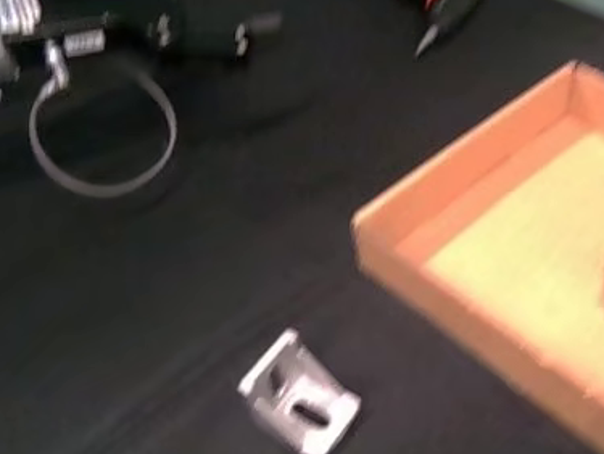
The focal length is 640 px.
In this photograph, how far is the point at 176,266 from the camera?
1.288 feet

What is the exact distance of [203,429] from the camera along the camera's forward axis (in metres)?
0.314

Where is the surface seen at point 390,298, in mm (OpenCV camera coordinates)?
(50, 40, 352)

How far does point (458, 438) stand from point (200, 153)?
0.273 metres

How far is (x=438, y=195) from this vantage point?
15.12 inches

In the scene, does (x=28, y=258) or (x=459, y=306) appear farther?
(x=28, y=258)

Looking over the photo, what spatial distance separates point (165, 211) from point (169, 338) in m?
0.102

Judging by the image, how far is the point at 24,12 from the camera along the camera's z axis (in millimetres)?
370

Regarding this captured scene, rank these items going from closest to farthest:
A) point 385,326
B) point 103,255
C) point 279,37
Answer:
point 385,326 < point 103,255 < point 279,37

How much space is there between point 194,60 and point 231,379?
0.187 m

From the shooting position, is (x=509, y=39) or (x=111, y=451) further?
(x=509, y=39)

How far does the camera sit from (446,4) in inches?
20.66

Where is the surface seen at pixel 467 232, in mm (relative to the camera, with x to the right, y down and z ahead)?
(100, 3, 377)

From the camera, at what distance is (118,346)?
0.357 meters

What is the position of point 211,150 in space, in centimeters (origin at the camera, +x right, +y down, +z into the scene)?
(-6.2, -5.3, 46.6)

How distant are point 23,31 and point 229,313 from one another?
0.187 metres

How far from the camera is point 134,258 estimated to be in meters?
0.403

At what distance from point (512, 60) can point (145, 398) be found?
1.215ft

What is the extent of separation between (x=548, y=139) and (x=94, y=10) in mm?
293

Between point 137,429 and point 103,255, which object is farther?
point 103,255

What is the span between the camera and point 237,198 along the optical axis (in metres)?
0.427

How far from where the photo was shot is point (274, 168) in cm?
44.3

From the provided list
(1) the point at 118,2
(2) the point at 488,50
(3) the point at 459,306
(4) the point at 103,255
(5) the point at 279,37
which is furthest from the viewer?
(5) the point at 279,37
